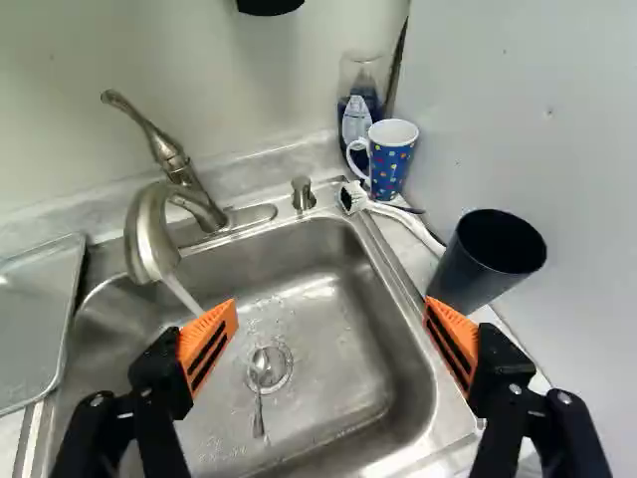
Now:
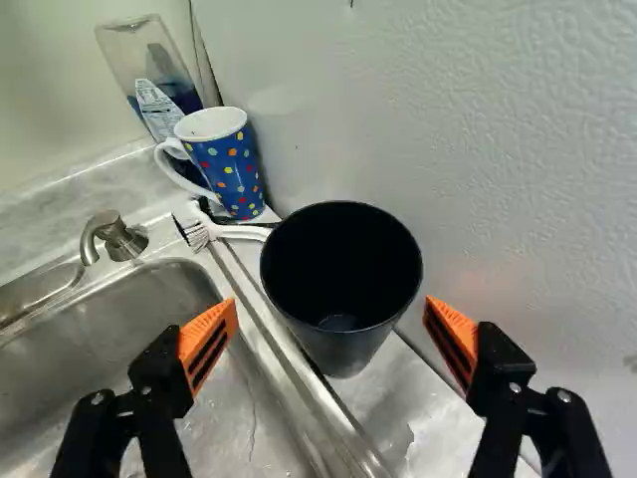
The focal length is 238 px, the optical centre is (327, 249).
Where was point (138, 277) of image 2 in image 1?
[309, 223]
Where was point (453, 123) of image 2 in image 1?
[586, 191]
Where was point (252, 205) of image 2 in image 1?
[393, 192]
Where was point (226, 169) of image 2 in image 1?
[392, 165]
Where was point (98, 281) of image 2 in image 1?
[282, 220]
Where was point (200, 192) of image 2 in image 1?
[361, 175]
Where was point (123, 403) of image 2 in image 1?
on the gripper
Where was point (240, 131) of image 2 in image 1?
[413, 143]
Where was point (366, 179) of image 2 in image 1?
[512, 201]
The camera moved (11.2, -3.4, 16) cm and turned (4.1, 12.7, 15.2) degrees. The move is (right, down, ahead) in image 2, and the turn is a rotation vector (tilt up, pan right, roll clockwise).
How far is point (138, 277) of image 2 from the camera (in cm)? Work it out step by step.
In image 1: (309, 223)
Lens distortion: small
With the camera's turn undone = (309, 223) rotated by (-4.1, -12.7, -15.2) degrees = (251, 252)
Parallax in x = 251 - 138 = 113 px
Pixels from centre = 251 - 327 = -76 px
Depth = (focal length * move right - pixels from centre * move ahead) / parallax = (238 * 11.2 - (-76) * 16) / 113 = (2665.6 - (-1216)) / 113 = 3881.6 / 113 = 34.4 cm
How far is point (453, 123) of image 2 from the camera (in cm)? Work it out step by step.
In image 1: (586, 191)
Lens distortion: too large to triangulate
Depth by eye ≈ 11.3 cm
